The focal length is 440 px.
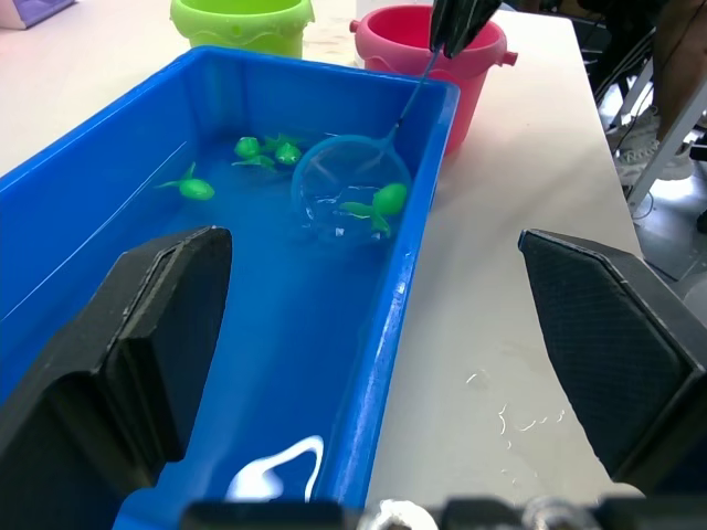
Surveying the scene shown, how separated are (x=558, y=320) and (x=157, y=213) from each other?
0.250m

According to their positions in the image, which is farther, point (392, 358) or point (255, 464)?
point (255, 464)

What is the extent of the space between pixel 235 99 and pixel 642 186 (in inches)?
54.48

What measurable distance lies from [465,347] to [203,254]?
17.3 cm

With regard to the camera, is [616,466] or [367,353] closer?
[616,466]

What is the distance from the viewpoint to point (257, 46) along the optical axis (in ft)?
1.062

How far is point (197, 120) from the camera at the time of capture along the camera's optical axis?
305 mm

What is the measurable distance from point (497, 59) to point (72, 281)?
295 mm

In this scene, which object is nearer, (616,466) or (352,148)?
(616,466)

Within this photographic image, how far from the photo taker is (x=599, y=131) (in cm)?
40.3

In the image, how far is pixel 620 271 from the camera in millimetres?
69

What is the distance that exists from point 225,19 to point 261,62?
0.055 metres

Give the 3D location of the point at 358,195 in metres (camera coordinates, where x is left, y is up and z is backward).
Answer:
(-0.003, 0.043, -0.277)

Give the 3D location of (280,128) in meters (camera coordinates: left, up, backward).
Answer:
(0.054, 0.099, -0.316)

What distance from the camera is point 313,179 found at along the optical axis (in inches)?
10.75

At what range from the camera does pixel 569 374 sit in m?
0.081

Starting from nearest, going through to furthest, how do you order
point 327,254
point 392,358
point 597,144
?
point 392,358
point 327,254
point 597,144

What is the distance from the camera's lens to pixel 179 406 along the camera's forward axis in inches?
2.63

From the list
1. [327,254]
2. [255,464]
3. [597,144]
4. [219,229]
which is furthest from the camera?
[597,144]

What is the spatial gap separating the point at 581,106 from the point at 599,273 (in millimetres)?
444

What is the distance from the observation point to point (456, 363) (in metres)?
0.215

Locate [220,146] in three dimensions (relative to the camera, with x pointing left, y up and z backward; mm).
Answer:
(100, 88, -324)

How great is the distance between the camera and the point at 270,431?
179mm
